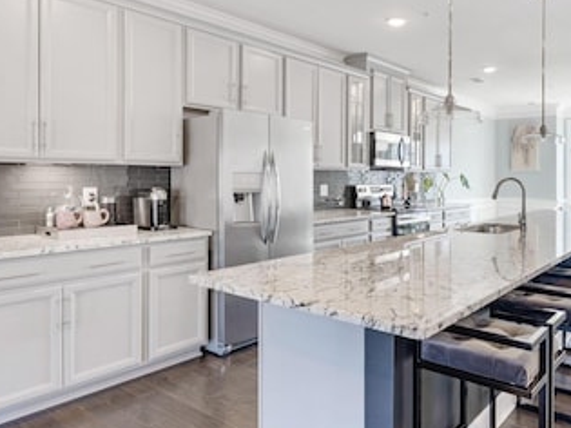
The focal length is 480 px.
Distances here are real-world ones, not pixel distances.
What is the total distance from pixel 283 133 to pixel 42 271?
182 cm

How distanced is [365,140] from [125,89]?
8.79ft

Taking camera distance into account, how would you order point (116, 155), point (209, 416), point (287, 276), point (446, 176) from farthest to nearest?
point (446, 176) → point (116, 155) → point (209, 416) → point (287, 276)

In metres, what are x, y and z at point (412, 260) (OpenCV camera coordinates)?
(0.59, 0.21, 2.16)

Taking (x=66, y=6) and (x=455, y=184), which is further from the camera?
(x=455, y=184)

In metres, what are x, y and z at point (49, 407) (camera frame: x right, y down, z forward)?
(-1.22, 1.03, 3.05)

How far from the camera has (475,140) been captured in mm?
7970

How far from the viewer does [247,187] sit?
3.64 metres

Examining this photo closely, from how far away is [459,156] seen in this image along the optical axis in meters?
7.52

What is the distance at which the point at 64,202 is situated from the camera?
3533 mm

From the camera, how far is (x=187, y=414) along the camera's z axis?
112 inches

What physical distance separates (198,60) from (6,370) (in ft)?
7.39

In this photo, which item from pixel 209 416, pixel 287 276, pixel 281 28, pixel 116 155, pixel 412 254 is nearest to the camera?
pixel 287 276

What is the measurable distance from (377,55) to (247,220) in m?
2.55

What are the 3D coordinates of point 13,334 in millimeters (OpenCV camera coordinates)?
(-1322, 589, 2849)

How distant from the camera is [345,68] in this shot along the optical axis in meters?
4.90

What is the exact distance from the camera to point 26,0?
299 centimetres

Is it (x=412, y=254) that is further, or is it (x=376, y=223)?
(x=376, y=223)

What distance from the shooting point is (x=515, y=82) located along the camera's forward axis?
600 cm

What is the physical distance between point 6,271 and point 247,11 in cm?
241

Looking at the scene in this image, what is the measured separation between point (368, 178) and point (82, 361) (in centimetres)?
371

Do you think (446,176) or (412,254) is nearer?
(412,254)

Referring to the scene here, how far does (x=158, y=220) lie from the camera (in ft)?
12.1
